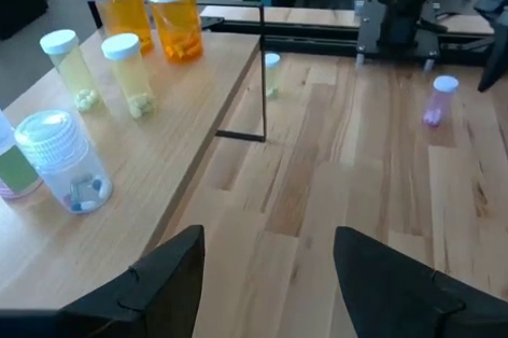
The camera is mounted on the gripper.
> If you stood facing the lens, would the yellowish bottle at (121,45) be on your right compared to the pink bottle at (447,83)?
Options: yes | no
yes
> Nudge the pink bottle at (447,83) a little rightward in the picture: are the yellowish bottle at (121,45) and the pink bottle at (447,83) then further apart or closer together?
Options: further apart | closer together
further apart
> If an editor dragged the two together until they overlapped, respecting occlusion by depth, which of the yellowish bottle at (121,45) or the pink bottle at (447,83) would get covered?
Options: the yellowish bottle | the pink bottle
the pink bottle
